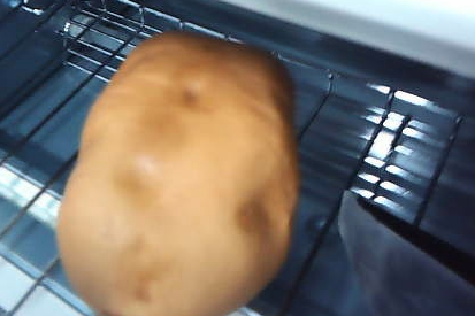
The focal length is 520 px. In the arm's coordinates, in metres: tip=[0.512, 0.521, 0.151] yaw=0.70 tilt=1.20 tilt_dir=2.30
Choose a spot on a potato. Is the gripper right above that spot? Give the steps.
Potato: pixel (181, 179)
Where the gripper would land: (172, 203)
Gap right in the picture ≈ 0.003 m
Gap up in the picture ≈ -0.005 m (measured parallel to the ground, though from here the point appears above the landing spot)
Picture right, in the arm's axes = (cos(yaw), sin(yaw)) = (cos(0.70), sin(0.70)) = (0.765, 0.644)
Picture up, in the arm's axes = (-sin(yaw), cos(yaw)) = (-0.644, 0.765)
Move = gap right × picture right + gap up × picture up = 0.003 × (0.765, 0.644) + (-0.005) × (-0.644, 0.765) = (0.006, -0.002) m
Goal = tip + move = (0.512, 0.521) + (0.006, -0.002) = (0.518, 0.519) m
Length of the move = √(0.006² + (-0.002)²) = 0.006 m
Lined up (within 0.02 m)? 0.006 < 0.02, so yes
